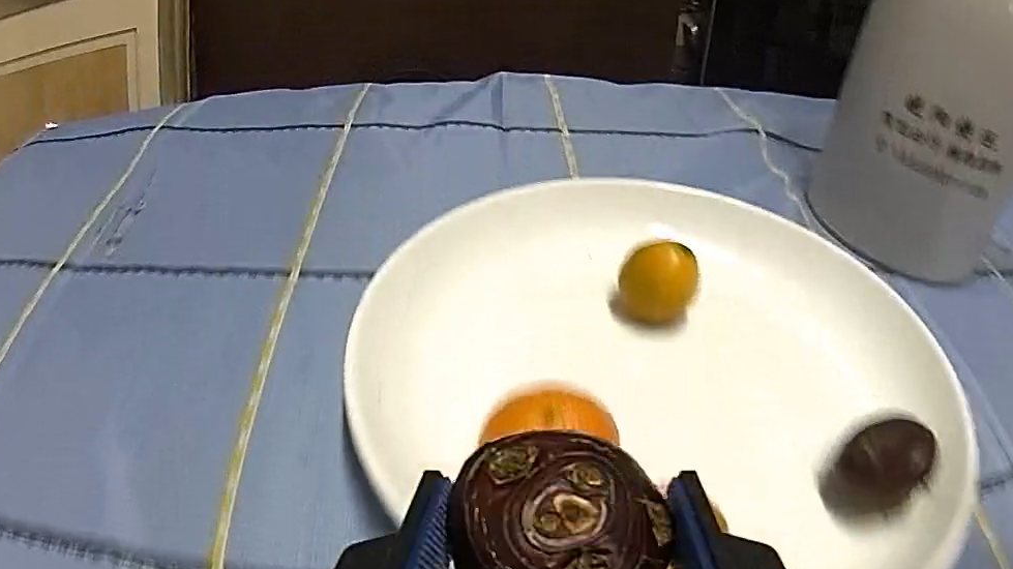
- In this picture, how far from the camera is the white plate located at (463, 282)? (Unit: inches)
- Somewhere near 11 in.
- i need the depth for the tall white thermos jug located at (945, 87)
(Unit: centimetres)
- Roughly 30 cm.
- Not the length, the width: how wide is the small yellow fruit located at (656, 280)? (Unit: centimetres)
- Around 4 cm across.
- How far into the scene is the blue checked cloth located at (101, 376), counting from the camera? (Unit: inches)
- Depth: 9 in.
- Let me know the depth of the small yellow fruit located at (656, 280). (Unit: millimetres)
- The depth is 277 mm.
